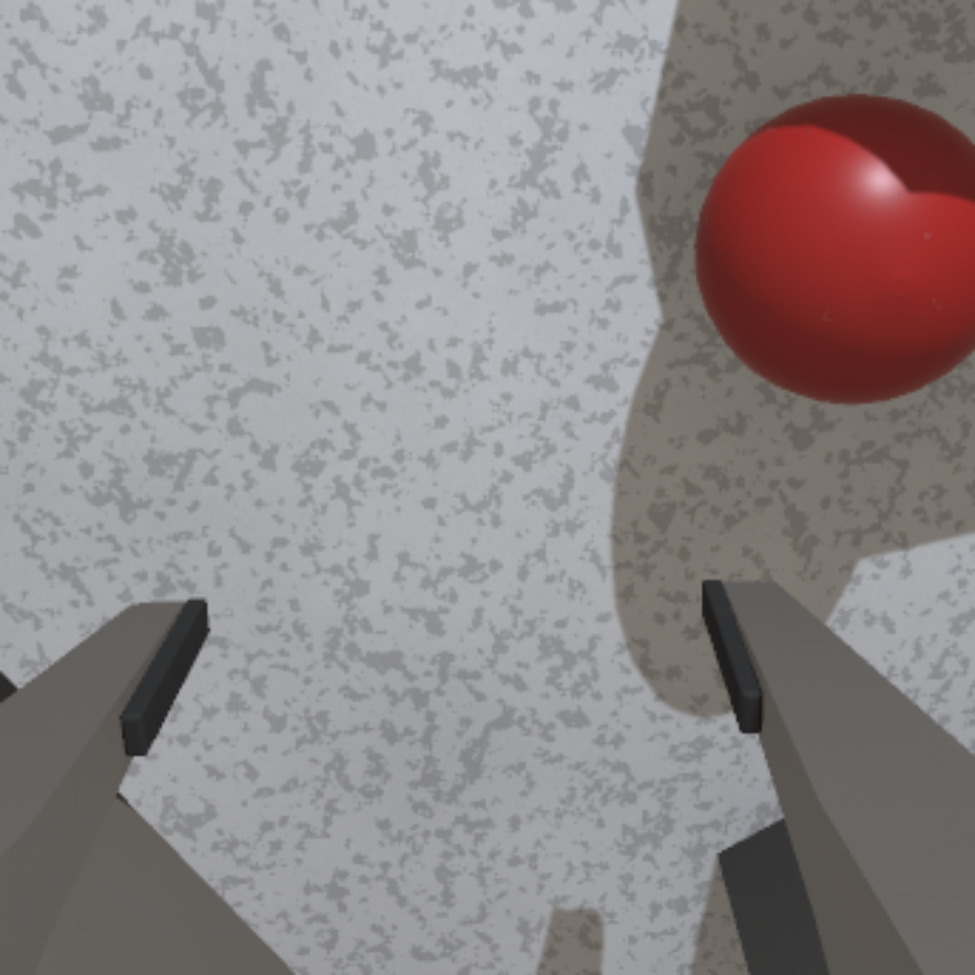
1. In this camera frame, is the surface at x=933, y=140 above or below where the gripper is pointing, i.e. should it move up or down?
Camera frame says up.
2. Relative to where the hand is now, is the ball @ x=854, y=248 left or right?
From what I can see, right.
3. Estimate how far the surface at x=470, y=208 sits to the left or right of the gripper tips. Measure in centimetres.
Around 0.1 centimeters to the right.
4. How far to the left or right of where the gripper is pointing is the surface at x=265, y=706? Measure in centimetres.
Approximately 3.6 centimeters to the left.
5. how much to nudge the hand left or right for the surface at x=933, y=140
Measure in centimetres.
That's 6.0 centimeters to the right.
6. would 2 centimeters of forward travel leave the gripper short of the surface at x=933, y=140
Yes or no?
no
